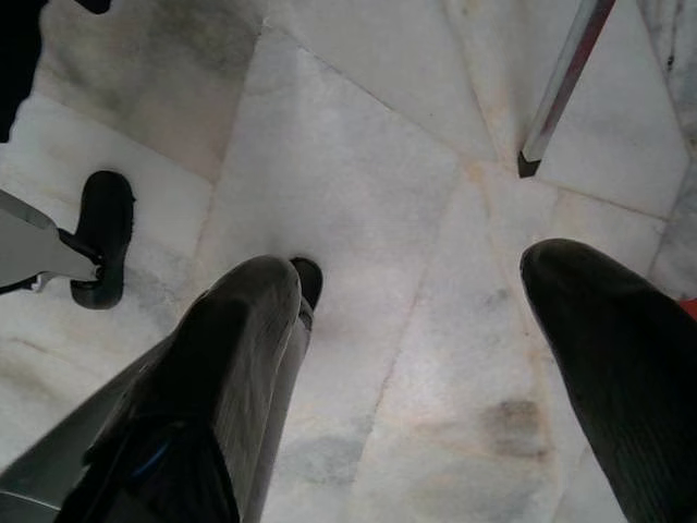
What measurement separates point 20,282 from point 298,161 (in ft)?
1.169

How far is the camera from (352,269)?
2.094 feet

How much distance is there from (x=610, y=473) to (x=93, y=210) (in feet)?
2.191

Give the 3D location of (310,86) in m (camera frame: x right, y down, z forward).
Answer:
(-0.057, -0.231, 0.608)

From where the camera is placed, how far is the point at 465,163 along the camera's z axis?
62.3 cm

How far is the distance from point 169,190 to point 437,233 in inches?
15.20

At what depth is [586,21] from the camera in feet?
1.341

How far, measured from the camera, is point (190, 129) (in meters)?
0.612

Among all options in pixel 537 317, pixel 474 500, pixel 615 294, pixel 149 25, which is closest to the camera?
pixel 615 294

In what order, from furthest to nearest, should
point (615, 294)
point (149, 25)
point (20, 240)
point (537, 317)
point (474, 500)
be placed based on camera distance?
point (474, 500), point (149, 25), point (20, 240), point (537, 317), point (615, 294)

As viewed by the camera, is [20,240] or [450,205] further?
[450,205]

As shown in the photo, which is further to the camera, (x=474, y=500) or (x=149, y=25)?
(x=474, y=500)

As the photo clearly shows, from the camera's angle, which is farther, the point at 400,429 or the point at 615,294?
the point at 400,429

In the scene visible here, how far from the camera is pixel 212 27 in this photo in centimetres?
59.8

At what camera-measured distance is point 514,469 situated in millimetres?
687

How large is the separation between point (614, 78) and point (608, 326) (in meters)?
0.685

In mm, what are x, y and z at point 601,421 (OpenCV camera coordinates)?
(42, 28, 74)

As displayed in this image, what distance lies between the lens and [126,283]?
64.0cm

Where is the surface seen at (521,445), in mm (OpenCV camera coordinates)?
(262, 297, 681)

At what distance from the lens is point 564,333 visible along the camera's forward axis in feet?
0.280

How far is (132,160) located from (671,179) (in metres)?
0.771

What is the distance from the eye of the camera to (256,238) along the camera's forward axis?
2.071ft

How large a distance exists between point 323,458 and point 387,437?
0.337 feet
